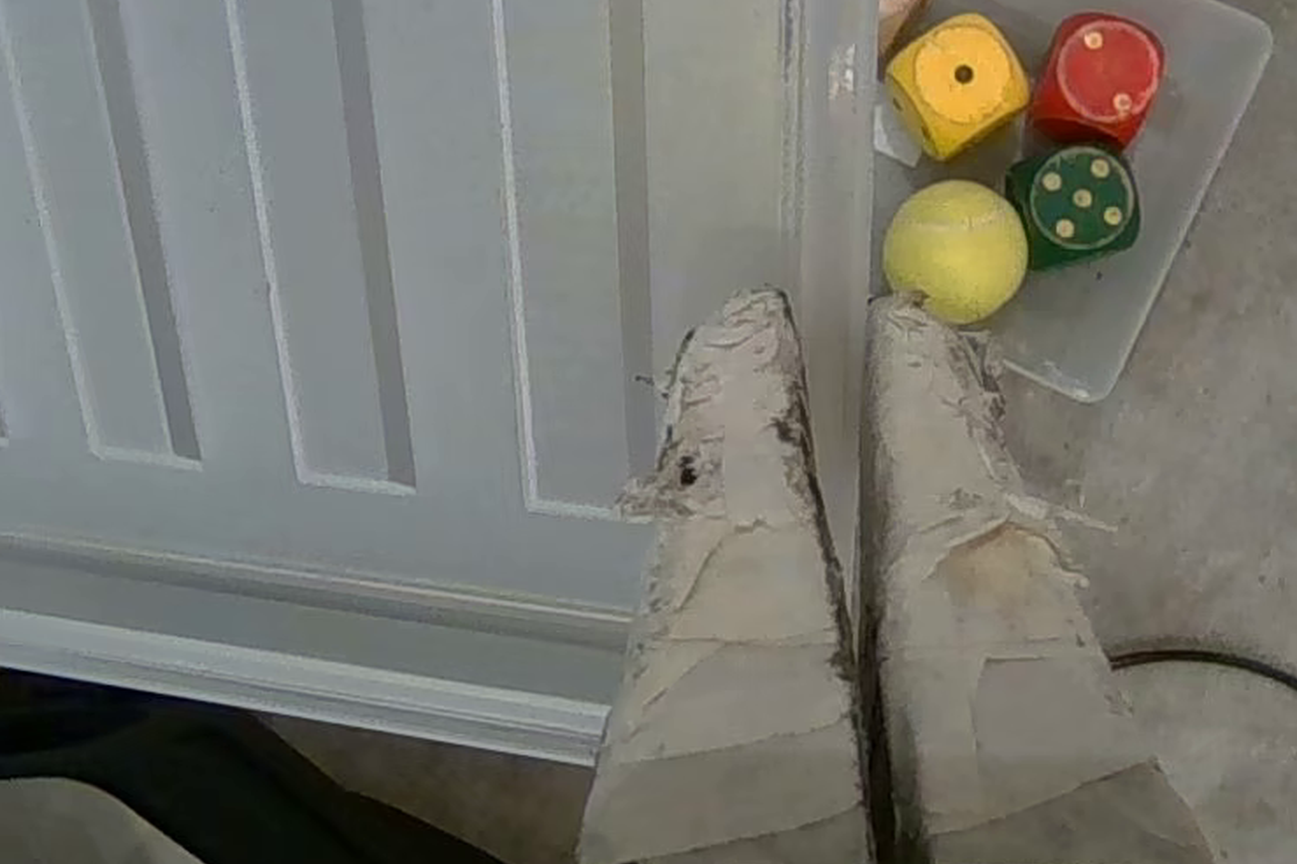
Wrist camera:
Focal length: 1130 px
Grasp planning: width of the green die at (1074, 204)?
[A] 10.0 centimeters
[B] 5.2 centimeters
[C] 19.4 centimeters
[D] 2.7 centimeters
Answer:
[B]
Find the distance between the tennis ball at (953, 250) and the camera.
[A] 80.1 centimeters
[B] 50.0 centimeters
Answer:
[B]
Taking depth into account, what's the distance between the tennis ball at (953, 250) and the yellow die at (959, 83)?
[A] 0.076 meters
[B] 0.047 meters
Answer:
[A]
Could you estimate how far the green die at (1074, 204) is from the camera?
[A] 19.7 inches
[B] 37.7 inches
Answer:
[A]
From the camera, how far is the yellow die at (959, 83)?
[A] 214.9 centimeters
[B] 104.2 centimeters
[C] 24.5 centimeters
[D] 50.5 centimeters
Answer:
[D]
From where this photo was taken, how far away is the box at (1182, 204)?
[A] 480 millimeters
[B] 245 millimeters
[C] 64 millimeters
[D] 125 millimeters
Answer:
[A]
